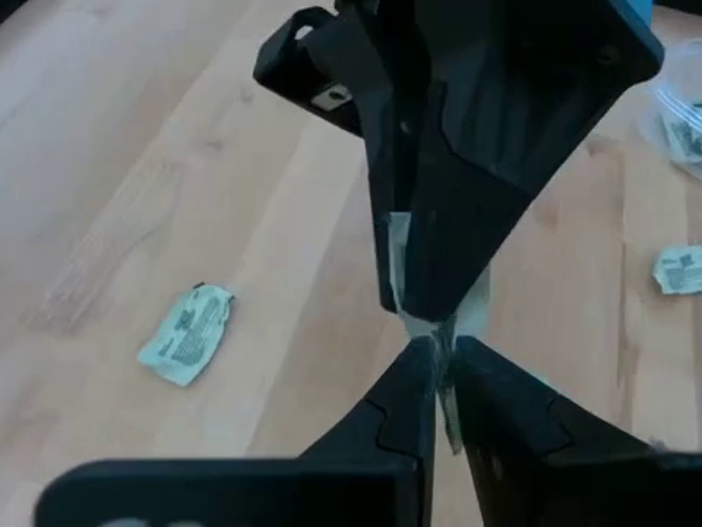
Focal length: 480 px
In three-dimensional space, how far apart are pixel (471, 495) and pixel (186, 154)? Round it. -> 28 centimetres.
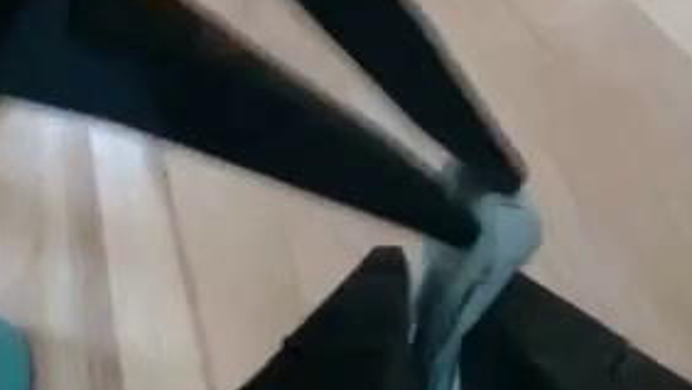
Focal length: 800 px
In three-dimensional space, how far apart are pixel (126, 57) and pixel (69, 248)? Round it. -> 33 centimetres.
